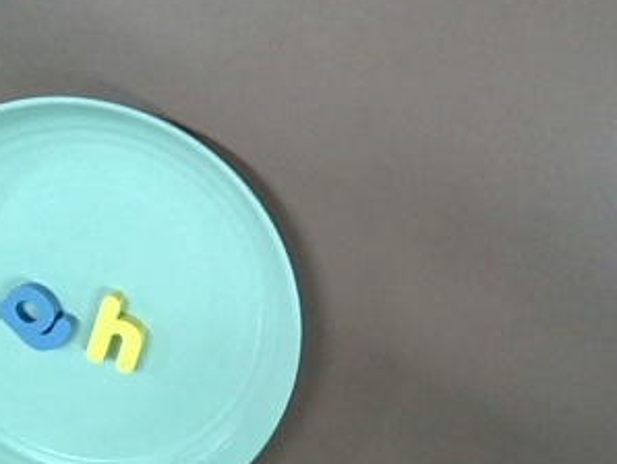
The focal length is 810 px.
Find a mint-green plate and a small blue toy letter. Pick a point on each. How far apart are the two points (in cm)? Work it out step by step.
Mint-green plate: at (85, 197), depth ≈ 36.2 cm
Small blue toy letter: at (32, 311), depth ≈ 37.4 cm
Offset across the image ≈ 6.0 cm
Depth offset = 37.4 - 36.2 = 1.2 cm
Total distance = √(offset across the image² + depth offset²) = √(6.0² + 1.2²) = 6.1 cm
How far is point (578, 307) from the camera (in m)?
0.37
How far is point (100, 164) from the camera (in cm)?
35.7
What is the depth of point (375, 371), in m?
0.38
